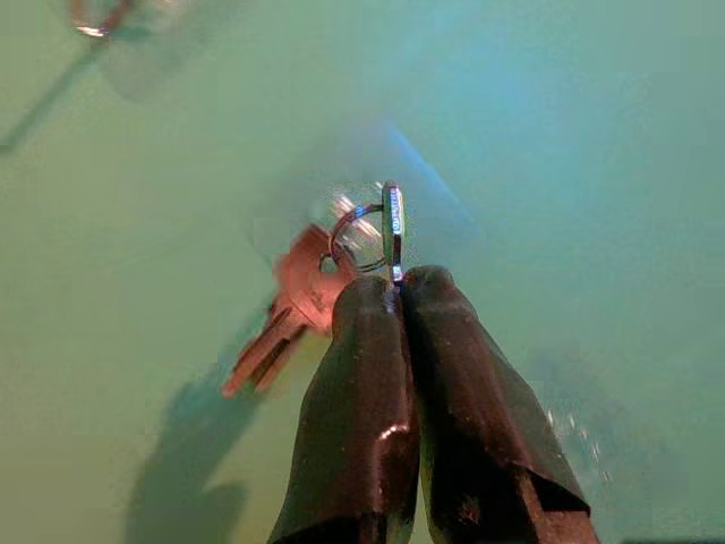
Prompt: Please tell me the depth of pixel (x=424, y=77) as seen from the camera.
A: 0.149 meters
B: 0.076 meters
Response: A

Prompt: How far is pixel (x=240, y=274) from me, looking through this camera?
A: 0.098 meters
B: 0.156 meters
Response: B

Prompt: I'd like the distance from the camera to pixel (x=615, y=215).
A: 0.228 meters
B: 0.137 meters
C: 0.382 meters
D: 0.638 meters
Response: B

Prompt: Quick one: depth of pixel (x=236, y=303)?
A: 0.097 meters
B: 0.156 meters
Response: B

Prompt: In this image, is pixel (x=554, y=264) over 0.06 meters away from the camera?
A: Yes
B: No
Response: A

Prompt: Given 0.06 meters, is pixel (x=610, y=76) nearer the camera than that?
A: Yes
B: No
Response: B

